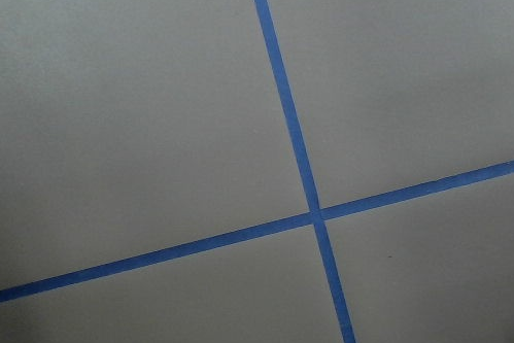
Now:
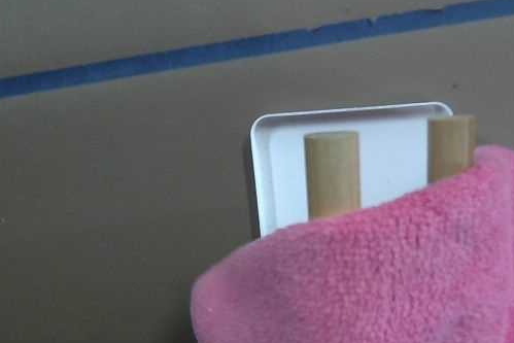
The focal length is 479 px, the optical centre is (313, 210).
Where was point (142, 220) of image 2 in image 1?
[491, 277]
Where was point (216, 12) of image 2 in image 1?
out of view
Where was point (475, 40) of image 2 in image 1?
out of view
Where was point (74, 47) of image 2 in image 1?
[447, 164]
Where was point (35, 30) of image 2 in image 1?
[421, 155]
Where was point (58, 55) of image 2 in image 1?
[436, 169]
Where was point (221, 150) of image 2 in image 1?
out of view
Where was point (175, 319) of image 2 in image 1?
out of view
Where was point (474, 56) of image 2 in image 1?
out of view
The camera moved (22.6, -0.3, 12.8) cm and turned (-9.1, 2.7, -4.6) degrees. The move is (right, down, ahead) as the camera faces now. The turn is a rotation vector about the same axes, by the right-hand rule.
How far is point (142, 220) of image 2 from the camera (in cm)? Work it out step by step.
In image 1: (491, 277)
Lens distortion: small
Without the rotation = (491, 277) rotated by (9.1, -2.7, 4.6) degrees = (461, 213)
Disparity in x = 461 - 142 = 319 px
Pixels from centre = 461 - 313 = 148 px
Depth = (focal length * move right - pixels from centre * move ahead) / disparity = (479 * 22.6 - 148 * 12.8) / 319 = (10825.4 - 1894.4) / 319 = 8931 / 319 = 28.0 cm
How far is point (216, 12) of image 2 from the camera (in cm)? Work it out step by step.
In image 1: out of view, so can't triangulate
Depth: about 25.7 cm
